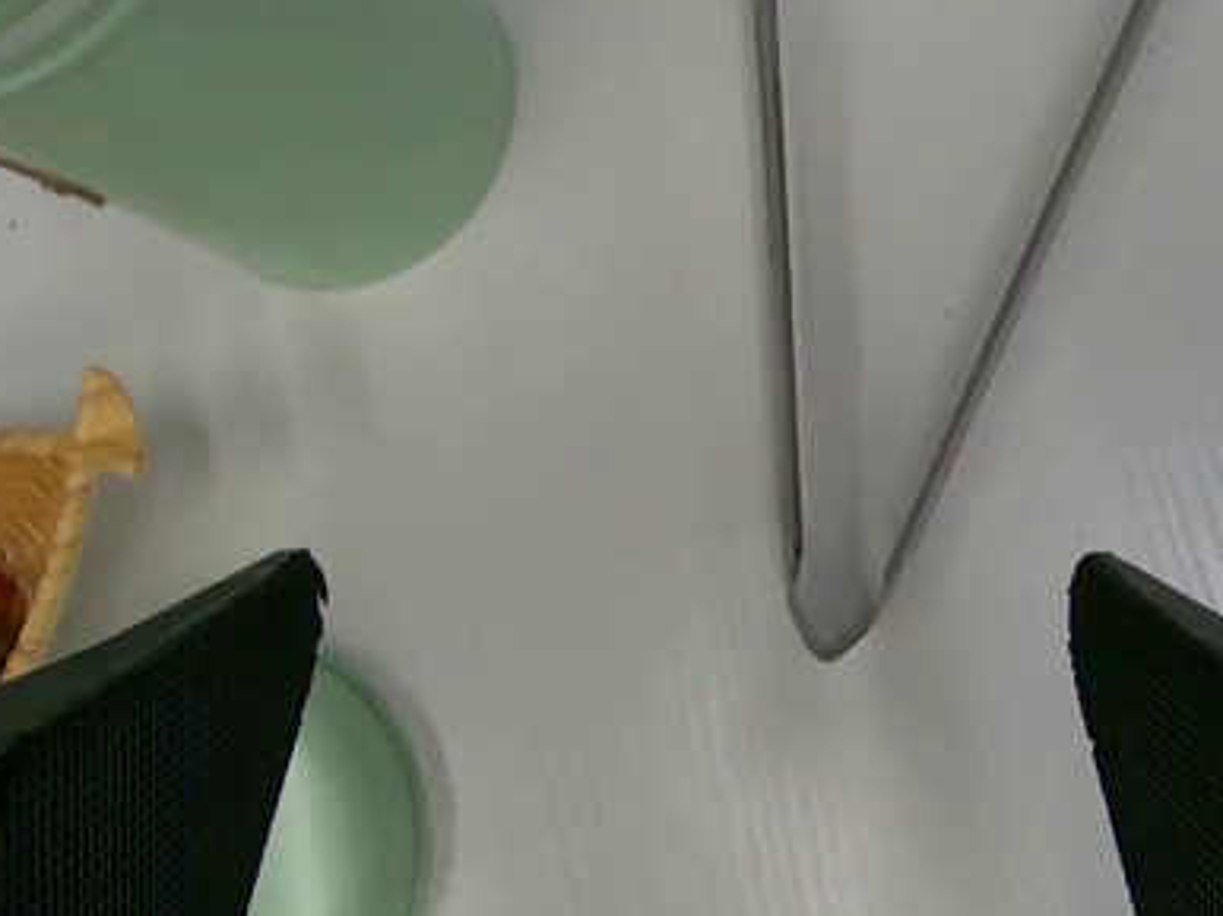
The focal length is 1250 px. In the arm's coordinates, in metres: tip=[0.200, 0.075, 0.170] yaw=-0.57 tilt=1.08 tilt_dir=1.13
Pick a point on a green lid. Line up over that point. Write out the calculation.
Green lid: at (340, 895)
Where the gripper would land: (842, 614)
Gap right in the picture ≈ -0.118 m
Gap up in the picture ≈ -0.067 m
Picture right, in the arm's axes = (cos(yaw), sin(yaw)) = (cos(-0.57), sin(-0.57)) = (0.842, -0.540)
Picture up, in the arm's axes = (-sin(yaw), cos(yaw)) = (0.540, 0.842)
Move = gap right × picture right + gap up × picture up = -0.118 × (0.842, -0.540) + (-0.067) × (0.540, 0.842) = (-0.136, 0.007) m
Goal = tip + move = (0.200, 0.075) + (-0.136, 0.007) = (0.064, 0.082) m
Length of the move = √((-0.136)² + 0.007²) = 0.136 m
Lined up before the move (within 0.02 m)? 0.136 ≥ 0.02, so no
